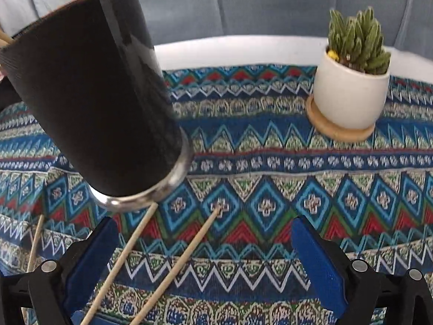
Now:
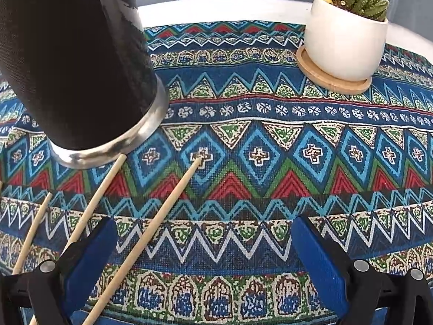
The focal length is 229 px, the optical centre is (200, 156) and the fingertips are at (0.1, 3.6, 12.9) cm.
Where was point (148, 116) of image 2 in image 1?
[177, 166]
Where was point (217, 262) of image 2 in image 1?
[228, 291]
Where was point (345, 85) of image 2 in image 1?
[349, 134]
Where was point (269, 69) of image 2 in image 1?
[281, 120]
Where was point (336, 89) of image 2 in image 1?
[340, 138]
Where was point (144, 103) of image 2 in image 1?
[170, 154]
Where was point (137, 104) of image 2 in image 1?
[162, 155]
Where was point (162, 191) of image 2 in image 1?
[188, 234]
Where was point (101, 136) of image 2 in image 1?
[135, 183]
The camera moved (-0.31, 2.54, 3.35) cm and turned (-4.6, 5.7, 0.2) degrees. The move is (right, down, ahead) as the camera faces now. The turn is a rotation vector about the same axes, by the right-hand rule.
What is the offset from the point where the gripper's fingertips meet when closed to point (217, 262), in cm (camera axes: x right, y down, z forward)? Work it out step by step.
Same point in image 1: (228, 291)
Lens distortion: too large to triangulate
Depth by eye: about 10.9 cm
Right of the camera: about 0.9 cm
Down from the camera: about 5.4 cm
Offset = (right, down, depth) - fingertips = (0.9, 5.4, 10.9) - (0.1, 3.6, 12.9) = (0.8, 1.8, -2.0) cm
Would closing now pinch that exact spot? maybe
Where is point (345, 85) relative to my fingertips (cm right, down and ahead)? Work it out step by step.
Same point in image 1: (349, 134)
Lens distortion: too large to triangulate
Depth by eye: about 16.6 cm
Right of the camera: about 12.8 cm
Down from the camera: about -6.3 cm
Offset = (right, down, depth) - fingertips = (12.8, -6.3, 16.6) - (0.1, 3.6, 12.9) = (12.7, -9.9, 3.7) cm
Would closing now pinch that exact spot? no
